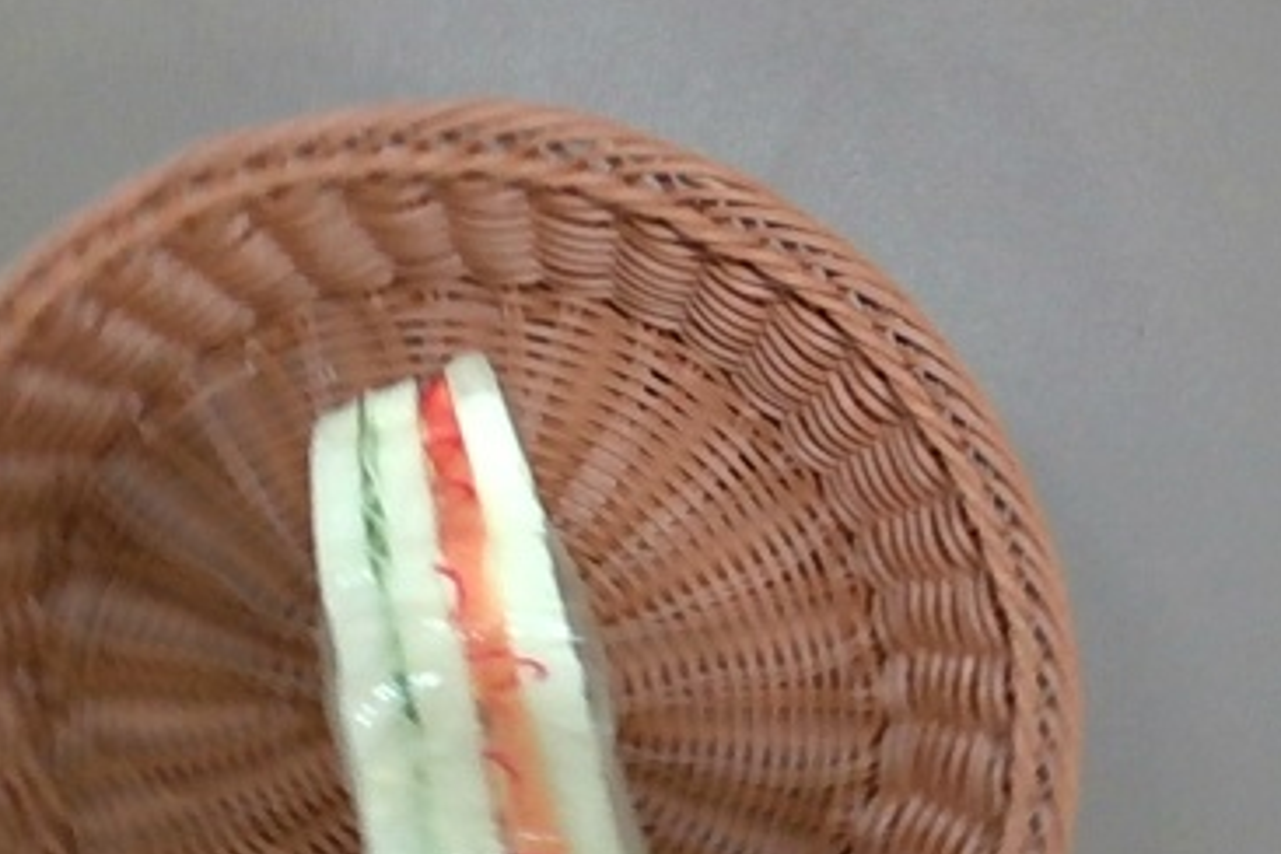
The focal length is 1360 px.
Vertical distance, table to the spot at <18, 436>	0.037 meters.
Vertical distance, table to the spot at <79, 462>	0.019 meters.
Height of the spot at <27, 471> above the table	0.030 meters.
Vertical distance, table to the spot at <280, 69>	0.000 meters.
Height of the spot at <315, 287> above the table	0.016 meters.
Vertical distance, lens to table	0.361 meters.
